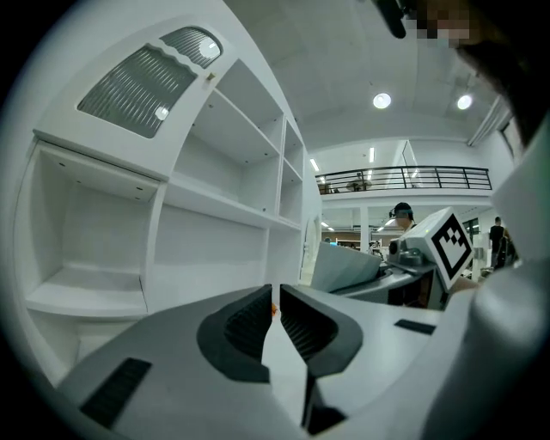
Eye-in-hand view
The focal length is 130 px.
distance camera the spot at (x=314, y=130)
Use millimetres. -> 4129 mm
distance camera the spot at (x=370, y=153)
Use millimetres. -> 4326 mm
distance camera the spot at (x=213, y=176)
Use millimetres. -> 543 mm
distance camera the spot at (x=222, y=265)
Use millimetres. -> 577 mm
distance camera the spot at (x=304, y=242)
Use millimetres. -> 1504 mm
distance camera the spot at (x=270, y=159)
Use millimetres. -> 602 mm
